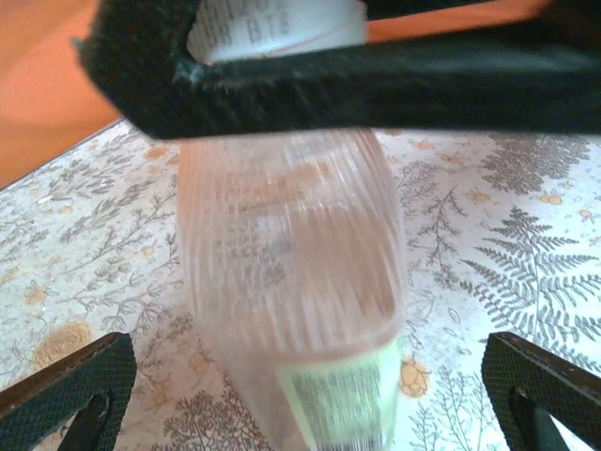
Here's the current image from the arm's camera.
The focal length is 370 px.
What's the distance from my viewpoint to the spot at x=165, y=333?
~260 millimeters
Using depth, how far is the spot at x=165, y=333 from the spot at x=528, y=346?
~237 millimeters
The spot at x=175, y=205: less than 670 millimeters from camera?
Yes
